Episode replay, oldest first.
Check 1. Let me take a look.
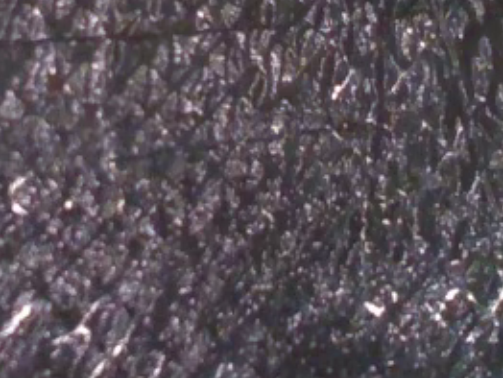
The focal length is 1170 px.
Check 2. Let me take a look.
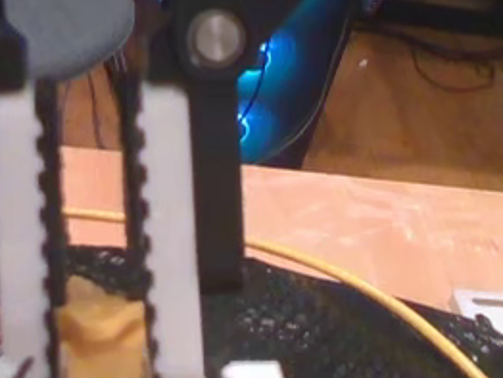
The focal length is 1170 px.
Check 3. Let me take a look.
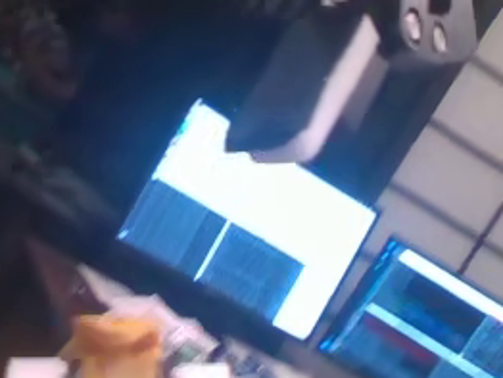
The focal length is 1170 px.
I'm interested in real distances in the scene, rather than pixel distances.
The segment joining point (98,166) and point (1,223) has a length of 335 millimetres.
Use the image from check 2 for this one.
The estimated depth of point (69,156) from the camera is 688 millimetres.
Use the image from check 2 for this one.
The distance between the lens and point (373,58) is 2258 millimetres.
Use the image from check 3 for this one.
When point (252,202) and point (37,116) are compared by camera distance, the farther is point (37,116).
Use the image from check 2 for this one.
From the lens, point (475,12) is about 2397 millimetres away.
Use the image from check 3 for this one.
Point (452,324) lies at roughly 2221 millimetres from the camera.
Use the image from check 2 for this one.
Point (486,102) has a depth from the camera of 2230 millimetres.
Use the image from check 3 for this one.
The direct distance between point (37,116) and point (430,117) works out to 985 millimetres.
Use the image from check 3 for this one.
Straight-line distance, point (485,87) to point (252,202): 638 millimetres.
